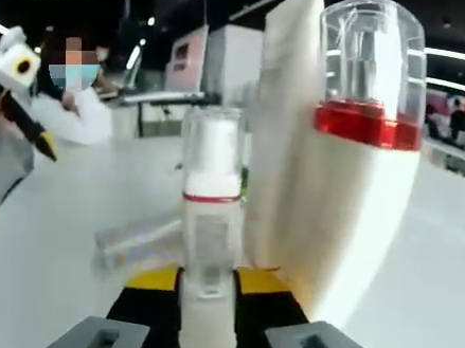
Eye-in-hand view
How wide does the hand have to open to take the bottle at [211, 218]?
[A] 1.3 cm
[B] 9.6 cm
[C] 4.9 cm
[D] 2.5 cm
-> D
